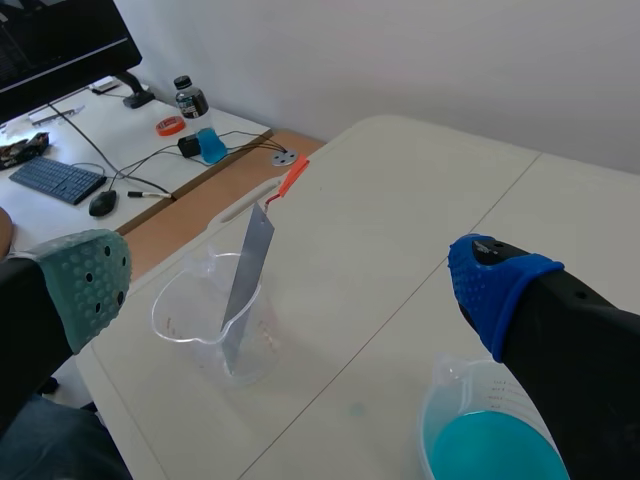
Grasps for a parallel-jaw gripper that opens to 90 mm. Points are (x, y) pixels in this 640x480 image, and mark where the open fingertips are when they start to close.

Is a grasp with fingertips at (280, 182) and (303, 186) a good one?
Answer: Yes

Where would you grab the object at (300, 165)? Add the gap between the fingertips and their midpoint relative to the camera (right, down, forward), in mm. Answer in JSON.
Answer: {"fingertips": [[273, 188], [307, 187]], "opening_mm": 49, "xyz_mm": [-48, -67, 534]}

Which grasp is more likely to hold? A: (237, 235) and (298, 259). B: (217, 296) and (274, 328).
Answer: B

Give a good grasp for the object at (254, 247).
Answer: [[220, 293], [279, 315]]

